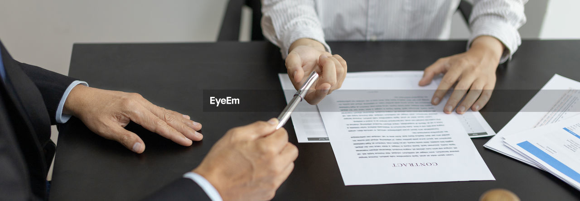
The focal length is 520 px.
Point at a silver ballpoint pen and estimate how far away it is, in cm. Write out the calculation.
Location: (296, 99)
Endpoints: (276, 128), (315, 71)
Span in the image = √((315 − 276)² + (128 − 71)²) = 69 px
Physical span ≈ 10.5 cm
Depth = focal length × physical span / span in the image = 520 × 10.5 / 69 = 79.1 cm
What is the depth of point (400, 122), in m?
0.862
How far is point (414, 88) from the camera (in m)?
0.979
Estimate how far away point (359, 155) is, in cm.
78.0
